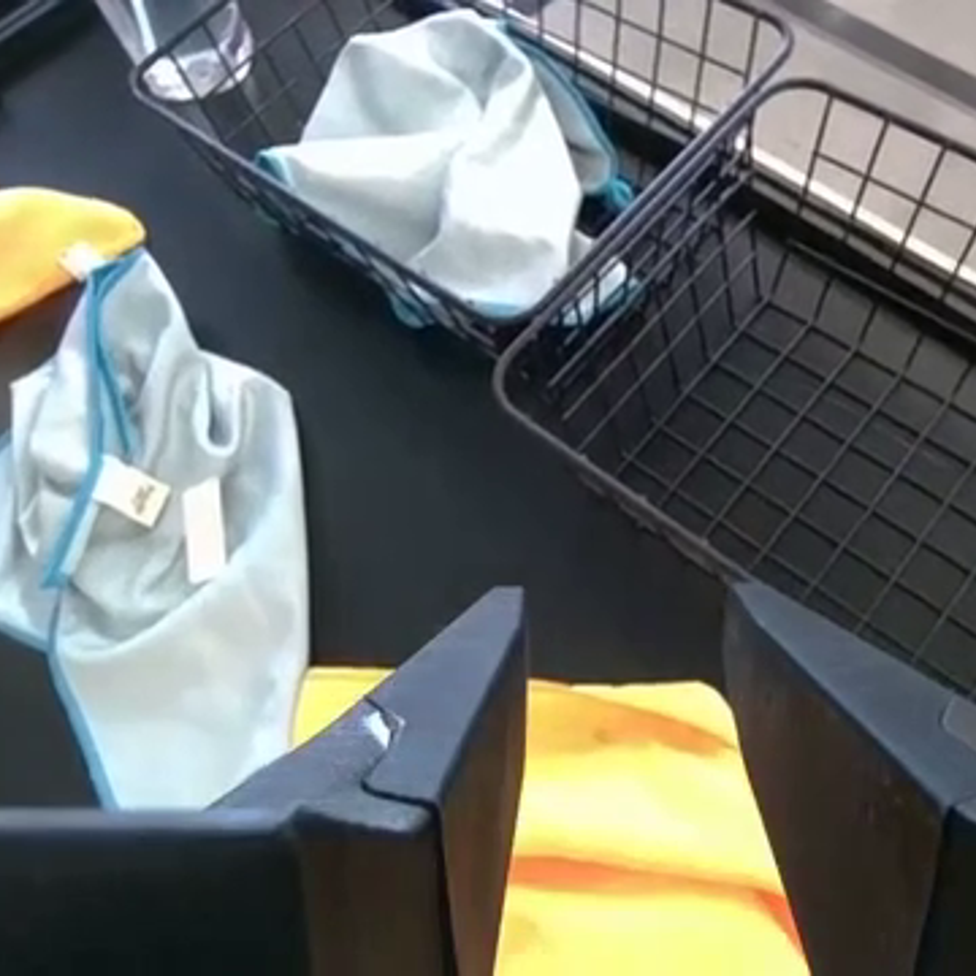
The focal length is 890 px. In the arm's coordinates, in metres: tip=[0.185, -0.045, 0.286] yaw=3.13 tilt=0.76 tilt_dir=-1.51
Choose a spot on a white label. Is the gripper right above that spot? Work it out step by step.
White label: pixel (131, 492)
Where the gripper would land: (633, 785)
Error right in the picture ~ -0.250 m
Error up in the picture ~ 0.143 m
Picture right, in the arm's axes = (cos(yaw), sin(yaw)) = (cos(3.13), sin(3.13)) = (-1.000, 0.012)
Picture up, in the arm's axes = (-sin(yaw), cos(yaw)) = (-0.012, -1.000)
Move = error right * picture right + error up * picture up = -0.250 * (-1.000, 0.012) + 0.143 * (-0.012, -1.000) = (0.248, -0.146) m
Goal = tip + move = (0.185, -0.045) + (0.248, -0.146) = (0.433, -0.191) m
Distance to move = sqrt(0.248**2 + (-0.146)**2) = 0.288 m
Lined up (within 0.02 m)? 0.288 >= 0.02, so no
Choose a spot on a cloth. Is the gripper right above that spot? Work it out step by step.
Cloth: pixel (180, 652)
Where the gripper would land: (633, 785)
Error right in the picture ~ -0.213 m
Error up in the picture ~ 0.063 m
Picture right, in the arm's axes = (cos(yaw), sin(yaw)) = (cos(3.13), sin(3.13)) = (-1.000, 0.012)
Picture up, in the arm's axes = (-sin(yaw), cos(yaw)) = (-0.012, -1.000)
Move = error right * picture right + error up * picture up = -0.213 * (-1.000, 0.012) + 0.063 * (-0.012, -1.000) = (0.212, -0.066) m
Goal = tip + move = (0.185, -0.045) + (0.212, -0.066) = (0.397, -0.111) m
Distance to move = sqrt(0.212**2 + (-0.066)**2) = 0.222 m
Lined up (within 0.02 m)? 0.222 >= 0.02, so no
